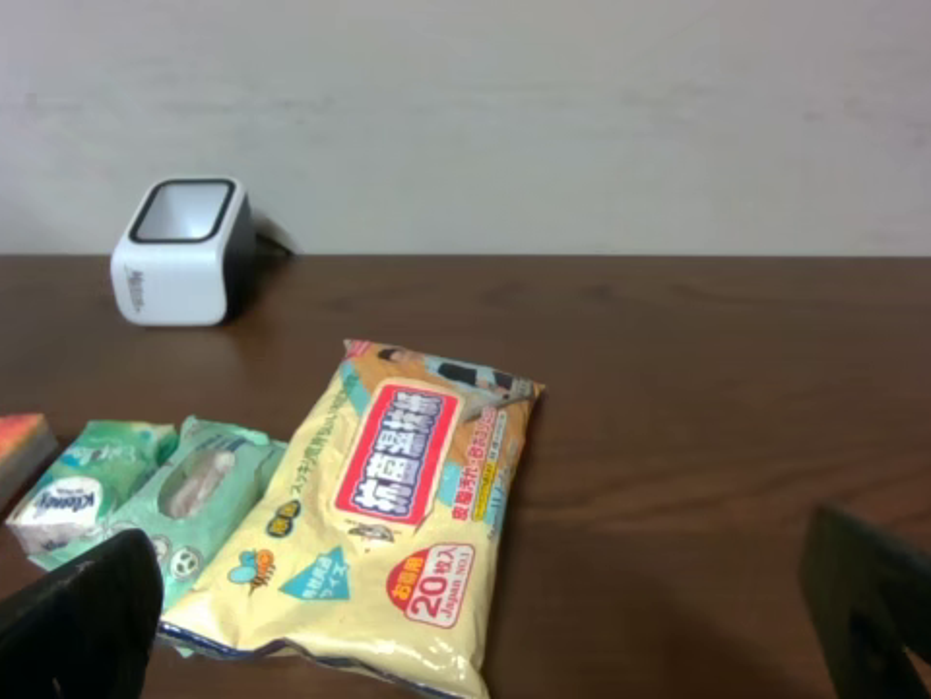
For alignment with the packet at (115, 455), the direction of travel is left.
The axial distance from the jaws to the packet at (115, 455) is 0.192 metres.
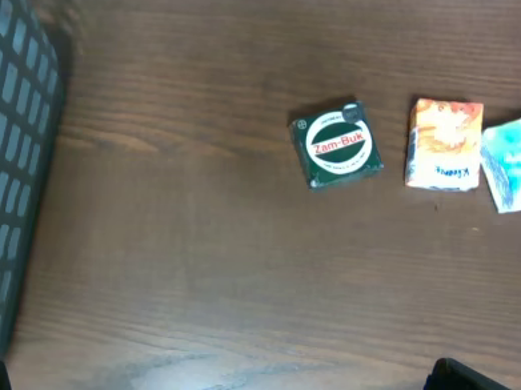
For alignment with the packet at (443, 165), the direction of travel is right.
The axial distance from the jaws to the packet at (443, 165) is 0.279 metres.
